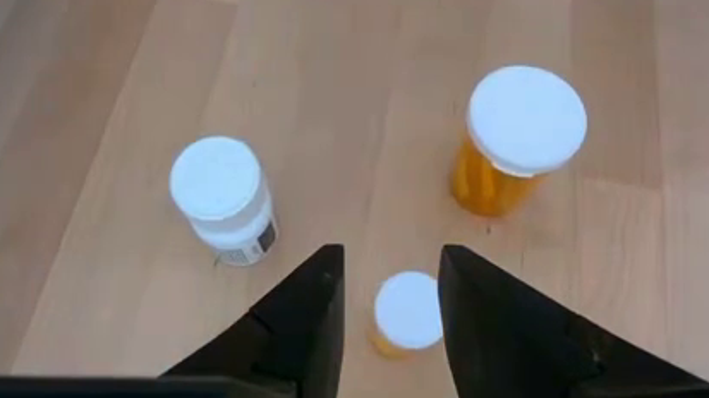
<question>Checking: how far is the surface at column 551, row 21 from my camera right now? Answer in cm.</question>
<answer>31.9 centimeters</answer>
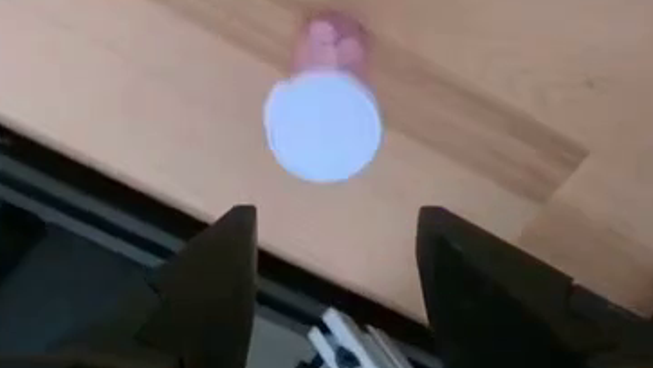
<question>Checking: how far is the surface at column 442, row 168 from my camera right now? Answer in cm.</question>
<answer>20.9 centimeters</answer>
